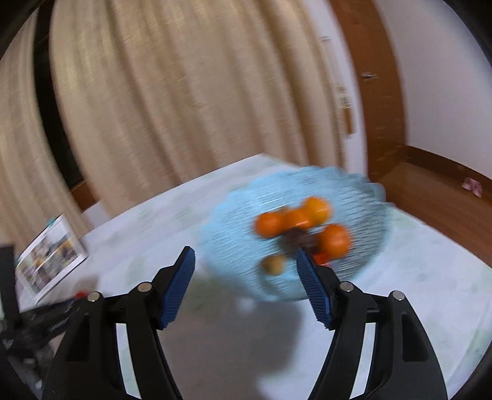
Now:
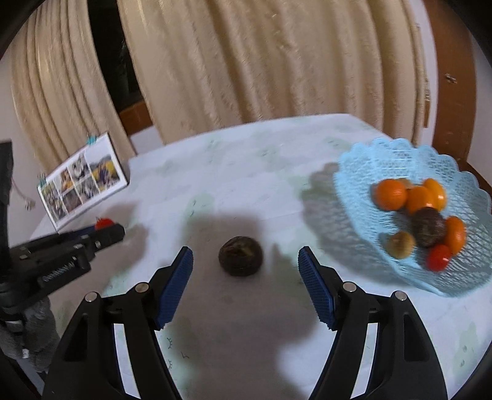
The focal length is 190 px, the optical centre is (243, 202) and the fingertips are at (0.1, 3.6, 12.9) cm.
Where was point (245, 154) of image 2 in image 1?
[167, 218]
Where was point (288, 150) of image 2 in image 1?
[200, 207]
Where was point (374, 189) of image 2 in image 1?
[253, 225]
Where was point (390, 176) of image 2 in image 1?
[270, 209]
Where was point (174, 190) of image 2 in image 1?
[119, 257]
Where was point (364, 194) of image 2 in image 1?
[244, 231]
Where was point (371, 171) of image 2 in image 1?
[252, 210]
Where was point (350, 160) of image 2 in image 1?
[225, 209]
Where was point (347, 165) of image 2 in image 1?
[222, 214]
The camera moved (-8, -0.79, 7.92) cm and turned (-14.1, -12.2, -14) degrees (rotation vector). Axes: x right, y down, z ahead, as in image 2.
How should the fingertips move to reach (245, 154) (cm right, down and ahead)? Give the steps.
In image 1: (167, 218)
Lens distortion: too large to triangulate
Depth ≈ 34.8 cm
Right of the camera = (x − centre x) × depth ÷ focal length = (245 − 243) × 34.8 ÷ 190 = 0.4 cm
Down from the camera = (y − centre y) × depth ÷ focal length = (154 − 202) × 34.8 ÷ 190 = -8.8 cm
From the fingertips = (right, down, depth) − fingertips = (0.4, -8.8, 34.8) − (0.1, 3.6, 12.9) = (0.3, -12.4, 21.9) cm
If I closed now, would that point be between the fingertips? no
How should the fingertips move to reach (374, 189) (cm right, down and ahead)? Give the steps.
In image 1: (253, 225)
Lens distortion: too large to triangulate
Depth ≈ 18.5 cm
Right of the camera ≈ 15.4 cm
Down from the camera ≈ -1.5 cm
From the fingertips = (right, down, depth) − fingertips = (15.4, -1.5, 18.5) − (0.1, 3.6, 12.9) = (15.3, -5.1, 5.6) cm
If I closed now, would that point be between the fingertips? no
